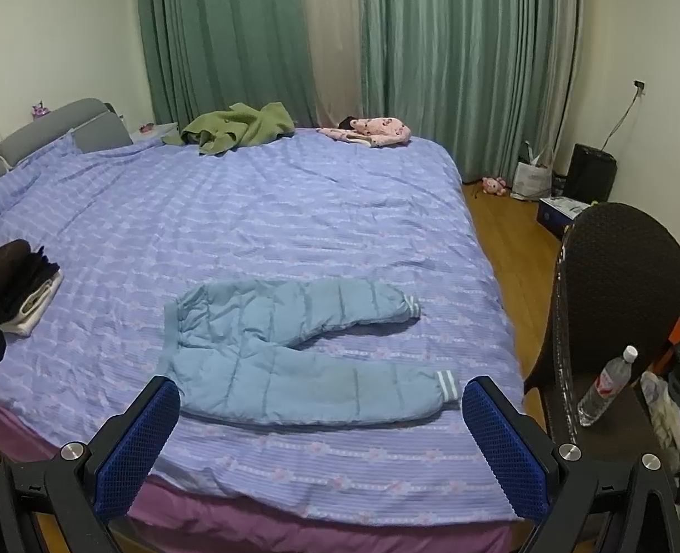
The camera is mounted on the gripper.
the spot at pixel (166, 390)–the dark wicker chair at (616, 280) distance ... 2.6 ft
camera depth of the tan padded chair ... Not visible
